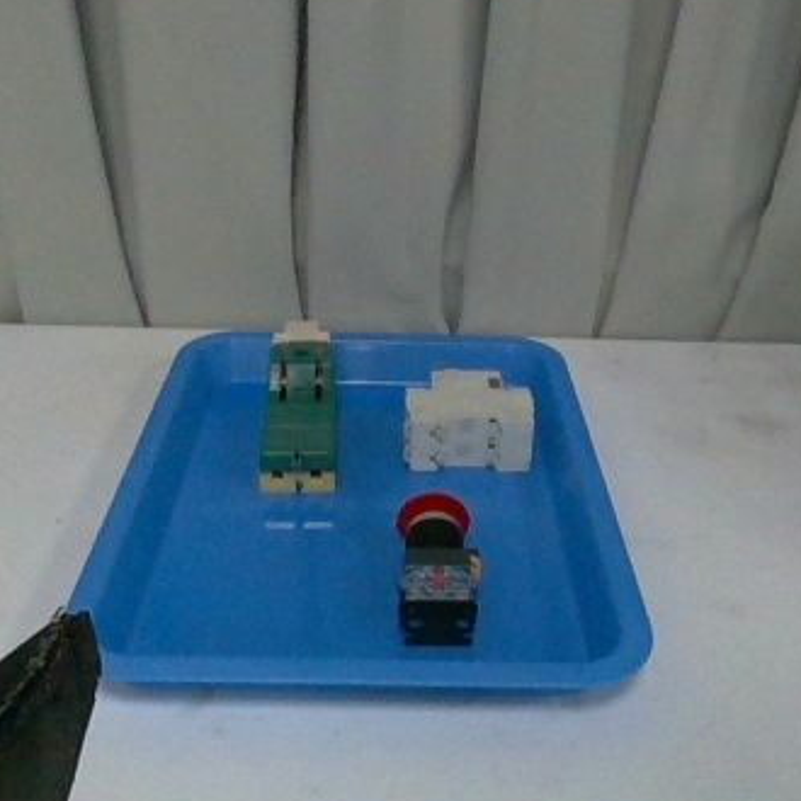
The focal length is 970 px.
Looking down the gripper's axis, the fingertips are behind the blue tray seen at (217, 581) by 31.3 cm.
The left/right gap between the gripper fingers and the blue tray measures 9.4 cm to the left.
